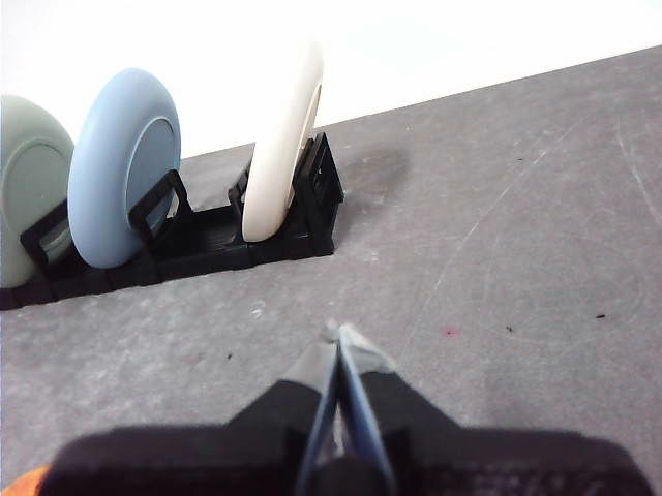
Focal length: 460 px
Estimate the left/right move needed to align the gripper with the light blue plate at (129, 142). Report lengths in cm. 17.8 centimeters to the left to line up with the light blue plate at (129, 142).
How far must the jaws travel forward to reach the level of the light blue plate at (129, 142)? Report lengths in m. Roughly 0.291 meters ahead of the tips.
